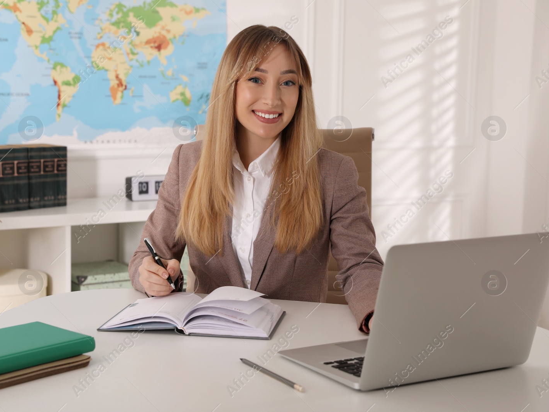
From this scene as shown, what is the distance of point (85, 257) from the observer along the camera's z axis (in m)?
2.91

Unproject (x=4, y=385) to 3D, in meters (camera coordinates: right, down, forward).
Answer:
(-0.42, 0.28, 0.86)

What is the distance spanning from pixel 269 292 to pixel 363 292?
0.34 m

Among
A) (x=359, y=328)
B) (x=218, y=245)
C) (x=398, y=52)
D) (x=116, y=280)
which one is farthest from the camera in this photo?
(x=398, y=52)

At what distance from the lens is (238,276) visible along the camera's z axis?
1.54 metres

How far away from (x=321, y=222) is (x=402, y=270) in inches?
29.8

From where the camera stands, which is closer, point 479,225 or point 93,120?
point 93,120

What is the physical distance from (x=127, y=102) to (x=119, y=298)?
1.75 m

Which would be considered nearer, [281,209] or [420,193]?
[281,209]

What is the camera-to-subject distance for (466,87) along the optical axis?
3758 millimetres

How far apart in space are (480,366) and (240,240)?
782mm

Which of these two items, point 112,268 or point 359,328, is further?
point 112,268

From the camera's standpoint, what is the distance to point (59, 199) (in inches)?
100

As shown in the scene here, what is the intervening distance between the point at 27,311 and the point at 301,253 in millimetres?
709

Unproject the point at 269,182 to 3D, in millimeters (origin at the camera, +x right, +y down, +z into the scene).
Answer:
(-15, -69, 1627)

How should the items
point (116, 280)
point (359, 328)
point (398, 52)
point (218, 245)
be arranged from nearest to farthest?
point (359, 328)
point (218, 245)
point (116, 280)
point (398, 52)

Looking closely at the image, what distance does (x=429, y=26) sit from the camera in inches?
143

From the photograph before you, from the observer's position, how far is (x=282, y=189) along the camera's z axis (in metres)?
1.58

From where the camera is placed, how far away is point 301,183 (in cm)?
157

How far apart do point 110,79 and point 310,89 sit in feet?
5.05

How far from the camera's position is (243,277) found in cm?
155

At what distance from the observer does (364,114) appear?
3503 millimetres

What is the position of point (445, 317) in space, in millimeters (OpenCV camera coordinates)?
(259, 170, 859)
